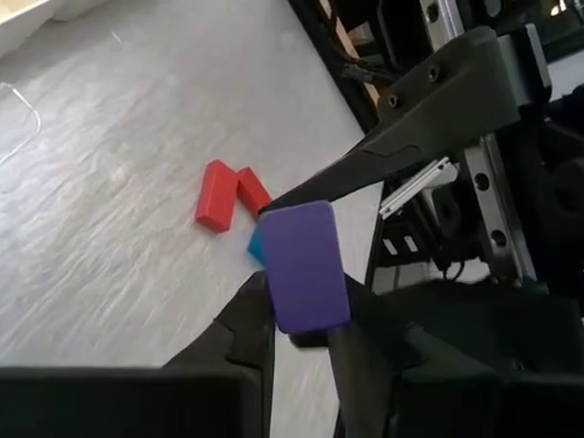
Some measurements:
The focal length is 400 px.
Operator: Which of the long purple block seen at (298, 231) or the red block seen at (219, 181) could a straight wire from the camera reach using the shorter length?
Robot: the long purple block
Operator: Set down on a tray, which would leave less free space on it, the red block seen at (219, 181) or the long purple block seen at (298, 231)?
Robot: the red block
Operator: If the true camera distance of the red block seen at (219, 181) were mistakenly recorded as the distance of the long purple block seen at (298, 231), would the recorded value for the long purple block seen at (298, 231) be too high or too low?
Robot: too high
